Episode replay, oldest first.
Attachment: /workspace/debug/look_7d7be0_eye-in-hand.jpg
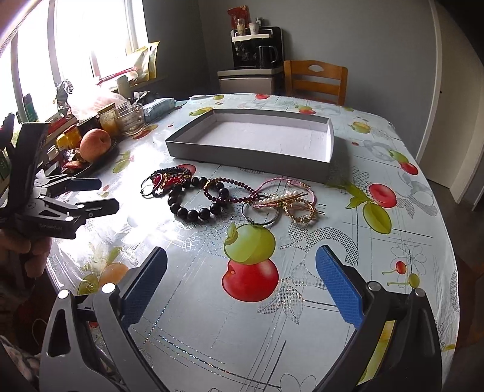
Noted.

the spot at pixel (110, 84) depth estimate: 27.5 in
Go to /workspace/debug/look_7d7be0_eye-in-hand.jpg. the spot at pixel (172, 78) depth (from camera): 43.1 in
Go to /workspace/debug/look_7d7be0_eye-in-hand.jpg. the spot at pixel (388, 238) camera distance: 6.8 in
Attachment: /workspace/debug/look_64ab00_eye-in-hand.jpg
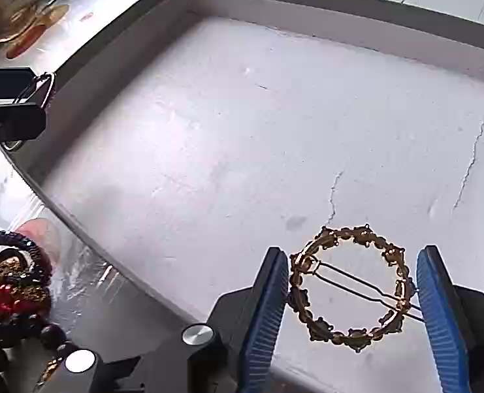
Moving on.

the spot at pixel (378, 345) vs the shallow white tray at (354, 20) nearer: the spot at pixel (378, 345)
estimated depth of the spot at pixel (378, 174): 7.2 in
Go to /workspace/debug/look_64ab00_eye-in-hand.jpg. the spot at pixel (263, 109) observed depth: 9.0 in
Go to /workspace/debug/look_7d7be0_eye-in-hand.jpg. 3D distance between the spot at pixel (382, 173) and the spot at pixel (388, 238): 5.7 in
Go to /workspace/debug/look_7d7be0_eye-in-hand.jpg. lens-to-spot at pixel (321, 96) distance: 41.9 in
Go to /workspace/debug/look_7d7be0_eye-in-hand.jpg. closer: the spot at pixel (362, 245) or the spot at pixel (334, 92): the spot at pixel (362, 245)
